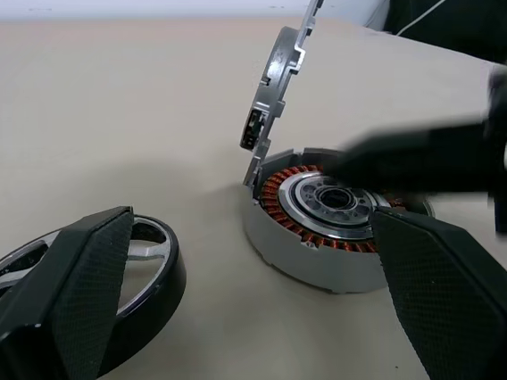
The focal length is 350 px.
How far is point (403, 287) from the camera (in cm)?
8.5
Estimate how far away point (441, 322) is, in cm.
7.0
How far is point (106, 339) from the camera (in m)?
0.079
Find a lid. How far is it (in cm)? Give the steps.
Location: (287, 53)
Opposite edges: (262, 77), (287, 87)
Span in the image = √((287 − 262)² + (87 − 77)²) = 27 px
True span ≈ 1.1 cm
Distance from the camera = focal length × true span / span in the image = 350 × 1.1 / 27 = 14.3 cm
